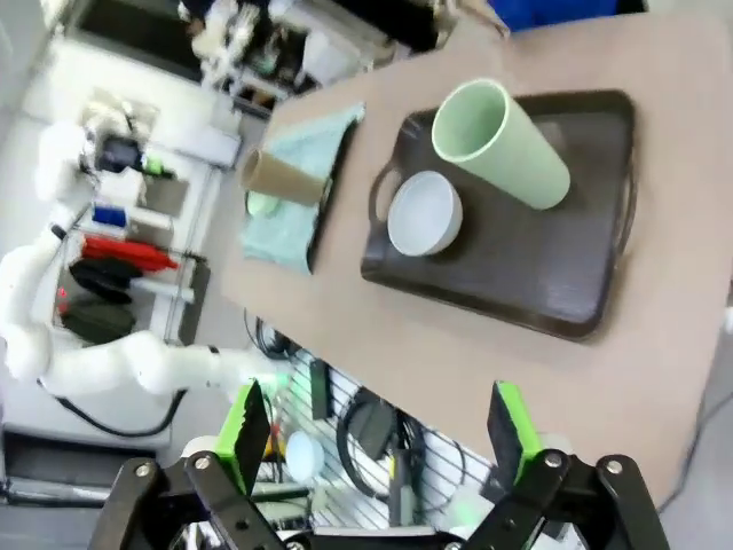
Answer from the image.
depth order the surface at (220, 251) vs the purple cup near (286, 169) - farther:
not in the image
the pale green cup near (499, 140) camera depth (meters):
0.33
